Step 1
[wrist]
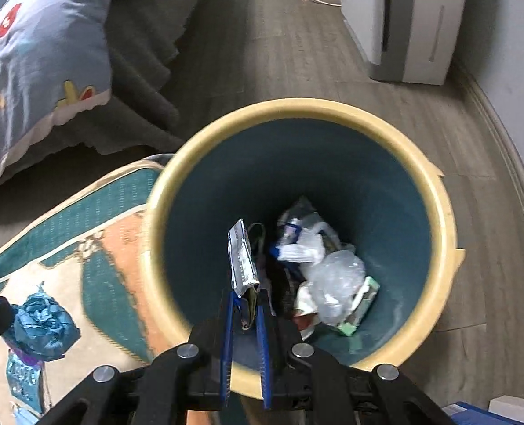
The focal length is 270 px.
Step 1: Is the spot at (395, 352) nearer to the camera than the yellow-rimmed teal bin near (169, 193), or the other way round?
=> the spot at (395, 352)
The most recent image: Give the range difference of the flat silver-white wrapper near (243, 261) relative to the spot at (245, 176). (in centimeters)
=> -18.9cm
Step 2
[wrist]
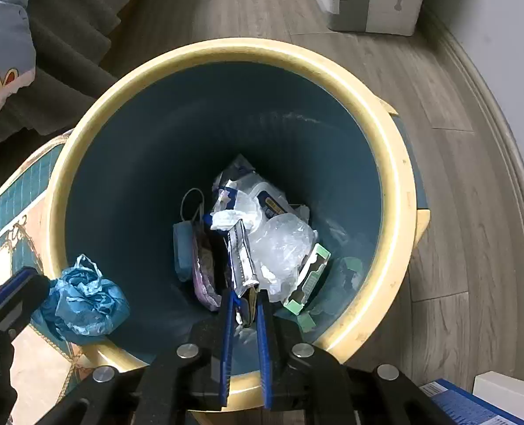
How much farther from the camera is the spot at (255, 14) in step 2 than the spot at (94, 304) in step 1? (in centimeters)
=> 35.6cm
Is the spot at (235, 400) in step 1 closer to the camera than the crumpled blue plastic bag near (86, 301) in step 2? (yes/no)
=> no
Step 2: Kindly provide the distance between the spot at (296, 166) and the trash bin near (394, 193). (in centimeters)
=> 16.3cm
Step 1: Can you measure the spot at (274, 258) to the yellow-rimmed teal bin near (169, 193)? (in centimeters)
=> 17.5cm
